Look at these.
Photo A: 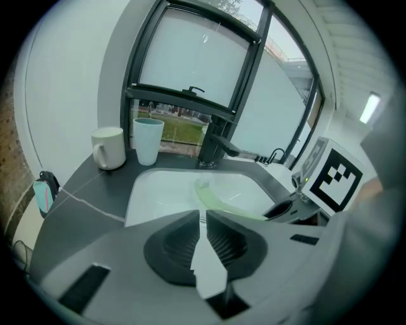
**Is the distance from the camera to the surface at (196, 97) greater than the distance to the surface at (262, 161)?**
no

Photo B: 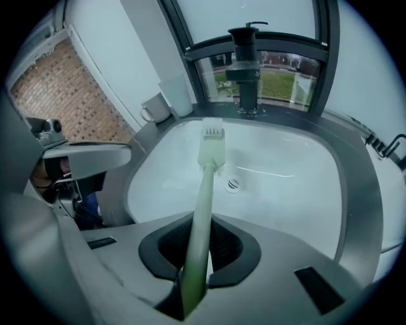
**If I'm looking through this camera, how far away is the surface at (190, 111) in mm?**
Somewhere near 322 mm.

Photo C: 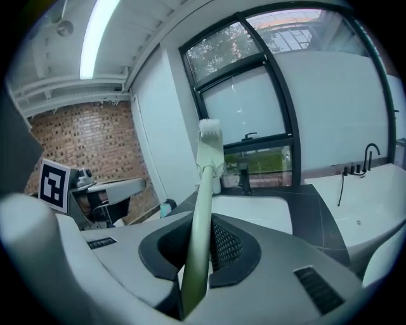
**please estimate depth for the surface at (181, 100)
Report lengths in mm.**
Roughly 1035 mm from the viewpoint.

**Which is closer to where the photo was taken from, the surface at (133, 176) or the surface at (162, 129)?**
The surface at (162, 129), I think.

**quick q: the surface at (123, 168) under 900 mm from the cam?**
no

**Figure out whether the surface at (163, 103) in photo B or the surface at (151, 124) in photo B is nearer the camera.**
It looks like the surface at (163, 103) in photo B is nearer.

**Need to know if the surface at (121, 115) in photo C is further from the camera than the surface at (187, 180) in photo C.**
yes

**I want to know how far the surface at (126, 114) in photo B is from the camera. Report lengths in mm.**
Roughly 1399 mm from the viewpoint.

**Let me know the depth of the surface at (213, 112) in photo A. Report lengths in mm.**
It's about 760 mm away.

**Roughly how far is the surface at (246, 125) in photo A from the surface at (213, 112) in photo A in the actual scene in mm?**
I get 568 mm.

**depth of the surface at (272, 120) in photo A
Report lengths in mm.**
The depth is 1197 mm.

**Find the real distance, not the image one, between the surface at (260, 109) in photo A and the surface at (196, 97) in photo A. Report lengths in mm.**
Roughly 872 mm.

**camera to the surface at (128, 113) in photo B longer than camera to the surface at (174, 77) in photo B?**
yes

